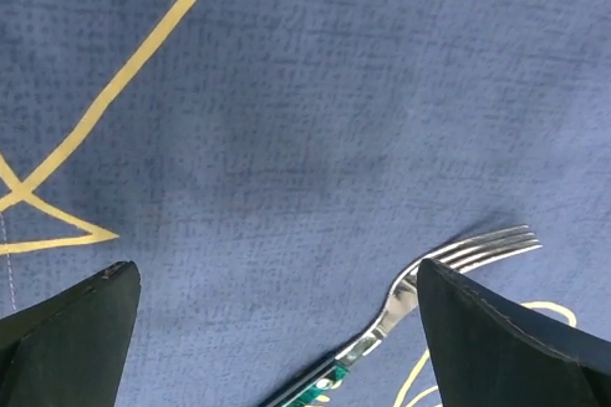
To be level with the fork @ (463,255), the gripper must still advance forty-one millimetres.
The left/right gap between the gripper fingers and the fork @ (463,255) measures eighty-two millimetres right.
